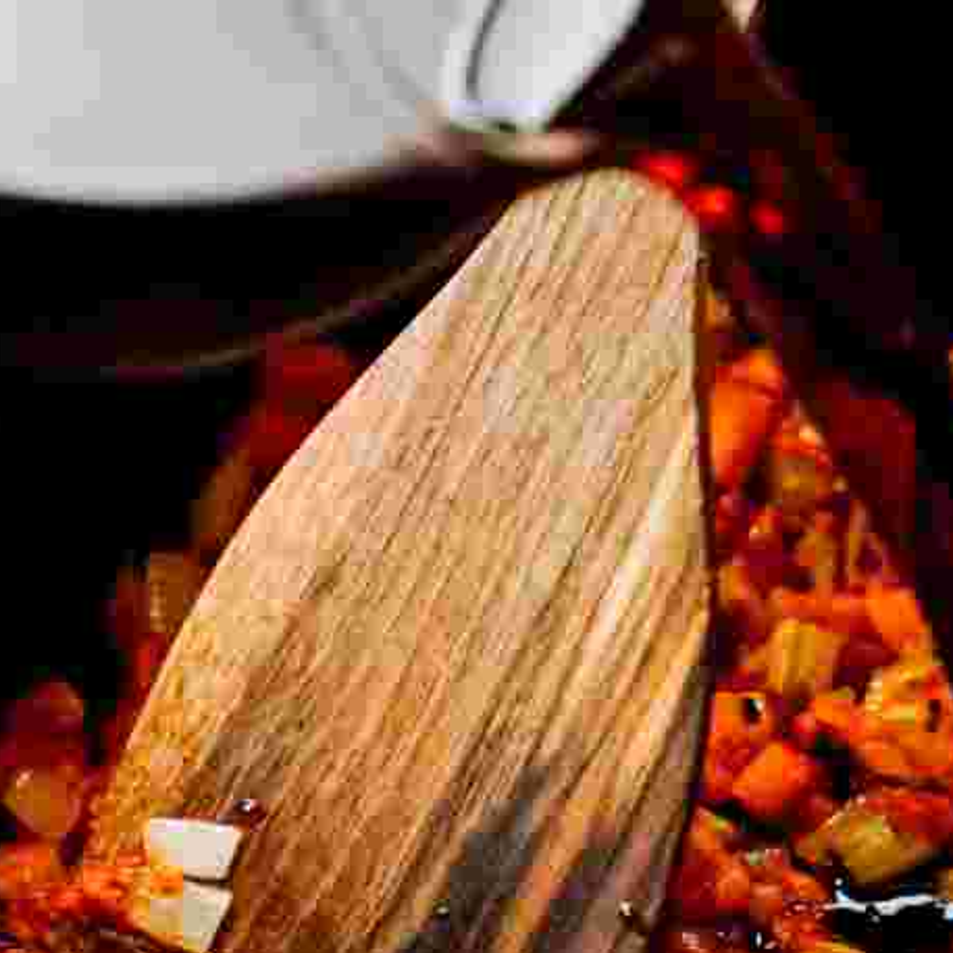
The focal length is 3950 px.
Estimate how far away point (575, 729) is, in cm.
32.7
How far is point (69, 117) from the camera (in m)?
0.233
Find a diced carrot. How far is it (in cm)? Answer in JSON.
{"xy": [737, 429], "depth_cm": 37.0}
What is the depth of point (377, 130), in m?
0.234
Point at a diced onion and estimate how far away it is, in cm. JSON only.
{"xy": [868, 845], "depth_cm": 34.5}
